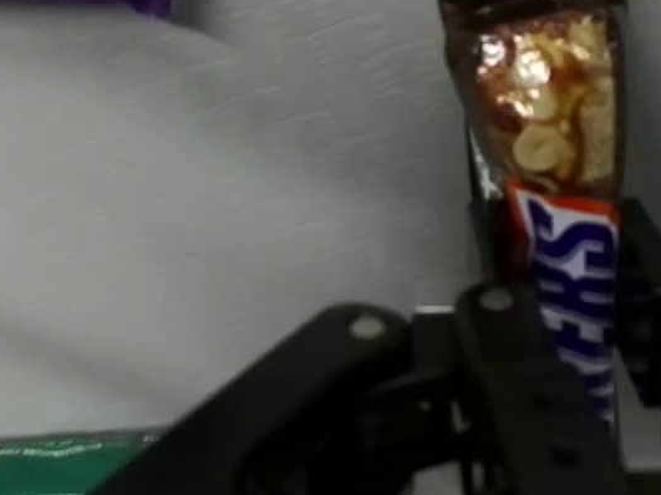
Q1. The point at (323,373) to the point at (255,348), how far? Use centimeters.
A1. 11.1

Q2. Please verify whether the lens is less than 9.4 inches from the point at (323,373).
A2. Yes.

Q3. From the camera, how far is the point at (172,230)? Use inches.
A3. 8.2

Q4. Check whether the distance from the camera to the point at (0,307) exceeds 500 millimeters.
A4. No.

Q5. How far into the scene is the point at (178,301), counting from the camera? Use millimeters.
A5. 218

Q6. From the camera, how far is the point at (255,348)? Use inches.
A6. 8.7

